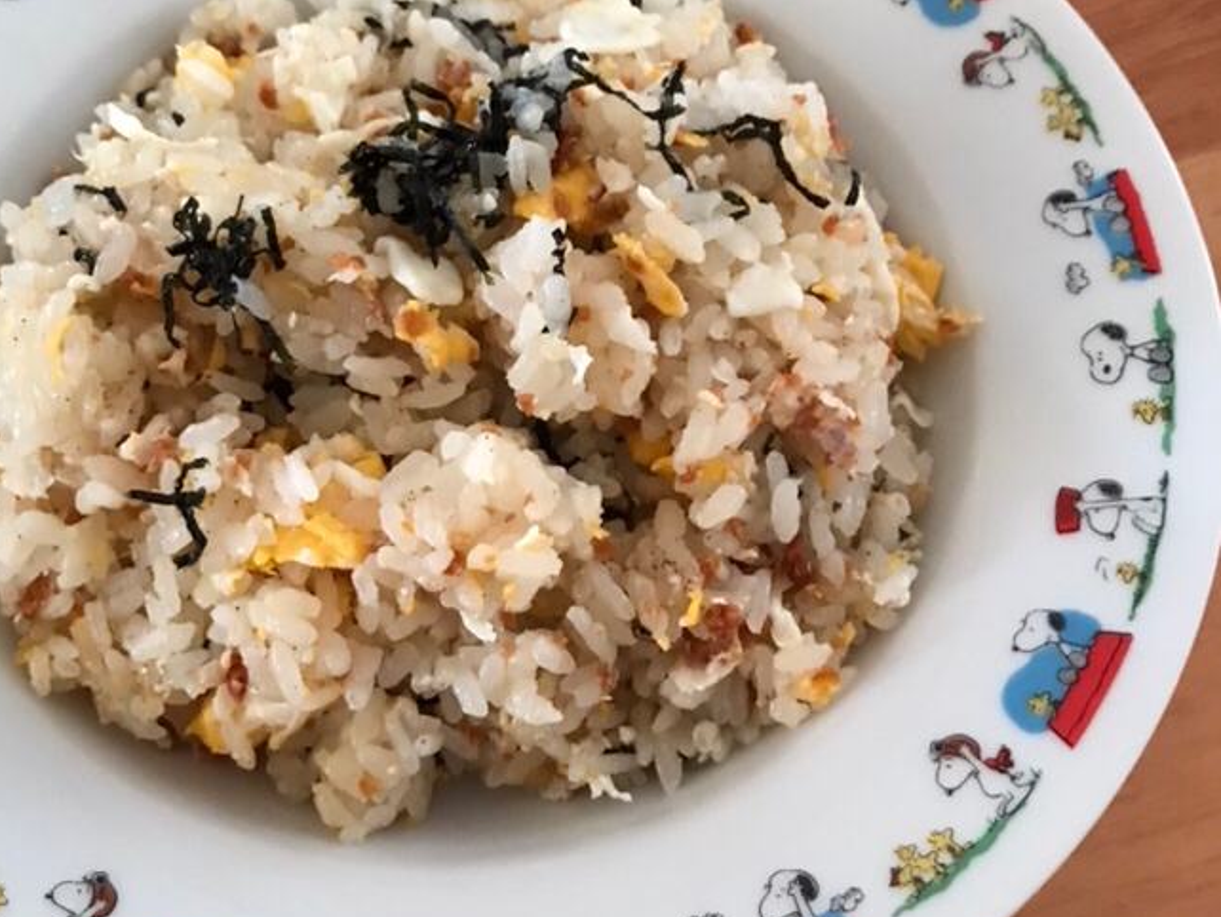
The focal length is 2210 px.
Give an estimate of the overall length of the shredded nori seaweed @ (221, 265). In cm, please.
about 3.0 centimeters

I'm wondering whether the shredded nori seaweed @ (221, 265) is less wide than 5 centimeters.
yes

